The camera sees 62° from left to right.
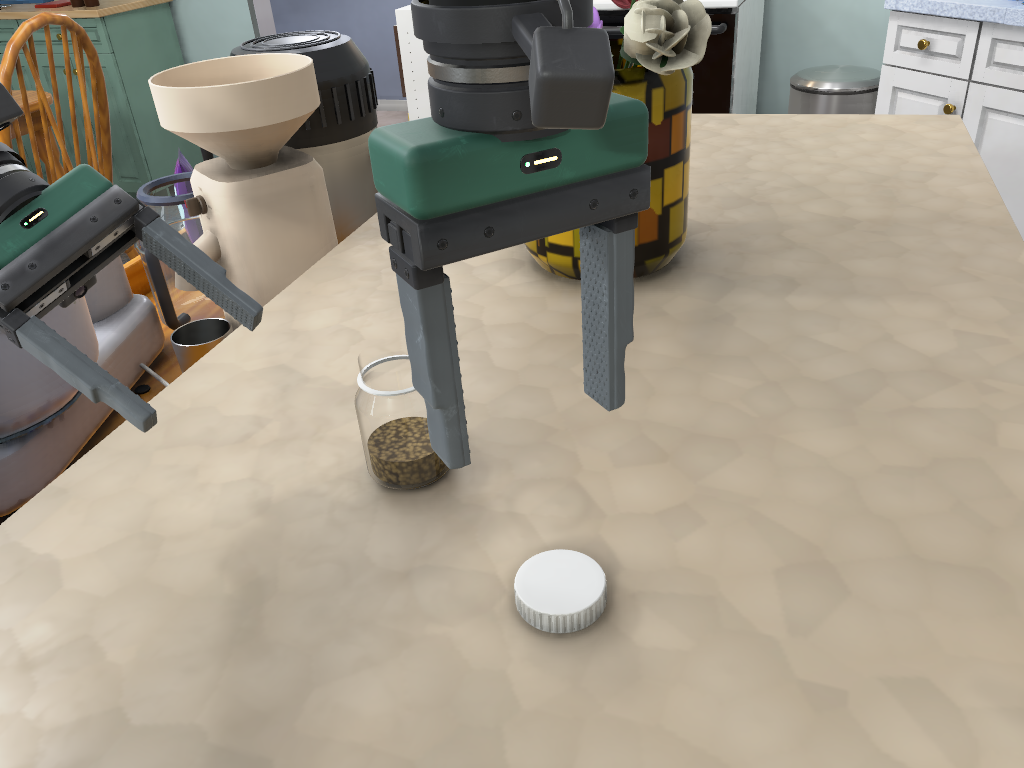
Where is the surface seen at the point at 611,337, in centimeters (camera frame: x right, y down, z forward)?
(4.9, -2.3, 41.2)

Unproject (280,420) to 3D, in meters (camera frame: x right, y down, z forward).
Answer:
(-0.186, 0.029, 0.680)

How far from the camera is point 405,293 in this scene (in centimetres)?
36.3

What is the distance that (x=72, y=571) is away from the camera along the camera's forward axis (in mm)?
543

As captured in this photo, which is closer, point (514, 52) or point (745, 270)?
point (514, 52)

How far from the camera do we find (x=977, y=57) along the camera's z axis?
219.9 centimetres

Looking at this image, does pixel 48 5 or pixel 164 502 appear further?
pixel 48 5

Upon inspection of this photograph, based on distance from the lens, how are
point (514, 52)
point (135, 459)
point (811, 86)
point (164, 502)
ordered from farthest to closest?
point (811, 86)
point (135, 459)
point (164, 502)
point (514, 52)

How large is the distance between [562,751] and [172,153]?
4283 millimetres

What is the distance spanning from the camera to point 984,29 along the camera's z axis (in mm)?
2160

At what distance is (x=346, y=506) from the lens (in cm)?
58.0

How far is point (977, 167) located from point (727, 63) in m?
1.674

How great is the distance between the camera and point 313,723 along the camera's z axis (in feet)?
1.416

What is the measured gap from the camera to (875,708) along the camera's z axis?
416 mm

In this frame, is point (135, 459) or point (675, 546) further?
point (135, 459)

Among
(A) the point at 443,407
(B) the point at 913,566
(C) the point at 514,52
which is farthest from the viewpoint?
(B) the point at 913,566

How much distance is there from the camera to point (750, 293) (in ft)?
2.671

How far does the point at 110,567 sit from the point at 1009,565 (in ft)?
1.804

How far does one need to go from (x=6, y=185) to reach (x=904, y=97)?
2494mm

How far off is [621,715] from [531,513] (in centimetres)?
16.4

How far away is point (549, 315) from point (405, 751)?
0.470 meters

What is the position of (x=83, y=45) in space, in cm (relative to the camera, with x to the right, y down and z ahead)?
(-121.5, -96.0, 239.6)

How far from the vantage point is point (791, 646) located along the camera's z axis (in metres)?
0.452
